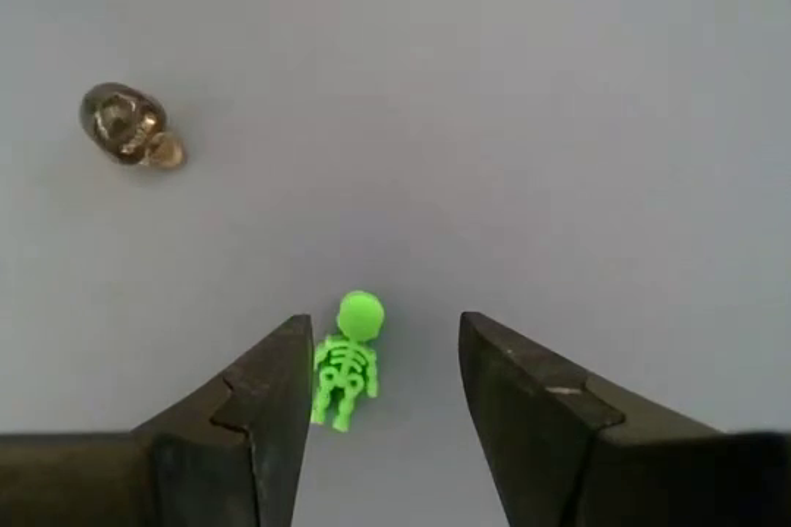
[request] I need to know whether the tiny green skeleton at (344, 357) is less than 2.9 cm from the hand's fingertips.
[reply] yes
